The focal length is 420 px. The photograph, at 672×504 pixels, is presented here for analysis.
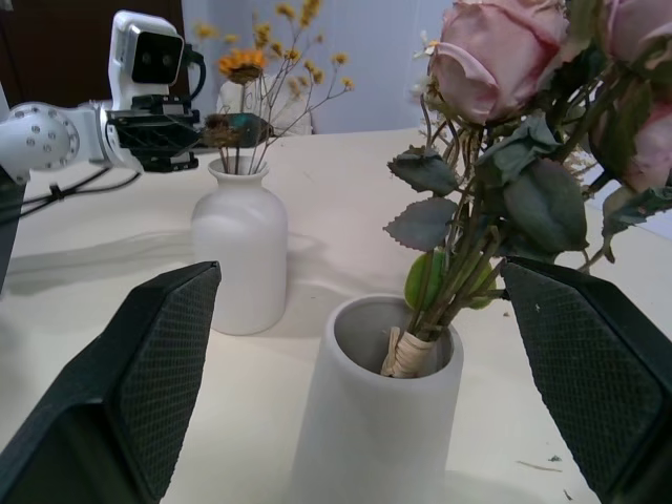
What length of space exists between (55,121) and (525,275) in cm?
39.1

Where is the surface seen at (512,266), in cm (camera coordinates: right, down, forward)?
(4.4, 0.4, 10.0)

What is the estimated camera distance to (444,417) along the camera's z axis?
163 mm

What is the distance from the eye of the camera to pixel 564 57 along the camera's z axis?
0.12m

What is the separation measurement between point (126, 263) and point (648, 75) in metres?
0.45

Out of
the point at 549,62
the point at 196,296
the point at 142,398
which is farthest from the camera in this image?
the point at 549,62

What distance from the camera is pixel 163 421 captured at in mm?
68

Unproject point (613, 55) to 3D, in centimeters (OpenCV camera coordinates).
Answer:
(7.9, -5.4, 11.4)

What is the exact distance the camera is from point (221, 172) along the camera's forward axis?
307mm

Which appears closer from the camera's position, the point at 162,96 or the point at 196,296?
the point at 196,296

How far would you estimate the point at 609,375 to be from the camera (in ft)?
0.21

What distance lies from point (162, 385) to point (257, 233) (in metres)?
0.25

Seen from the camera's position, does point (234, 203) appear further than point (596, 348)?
Yes

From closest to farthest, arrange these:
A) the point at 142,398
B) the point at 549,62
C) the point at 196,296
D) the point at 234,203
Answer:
the point at 142,398
the point at 196,296
the point at 549,62
the point at 234,203

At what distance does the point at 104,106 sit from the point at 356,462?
13.68 inches

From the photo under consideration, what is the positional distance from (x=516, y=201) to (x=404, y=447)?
0.10m

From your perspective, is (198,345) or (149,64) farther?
(149,64)

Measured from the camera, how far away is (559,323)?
0.08 metres

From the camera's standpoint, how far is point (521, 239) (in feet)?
0.48

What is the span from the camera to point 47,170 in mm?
360

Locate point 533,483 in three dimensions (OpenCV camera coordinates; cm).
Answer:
(12.8, 14.7, 25.7)

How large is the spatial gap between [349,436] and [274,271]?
0.19 metres

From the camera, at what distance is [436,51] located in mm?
143
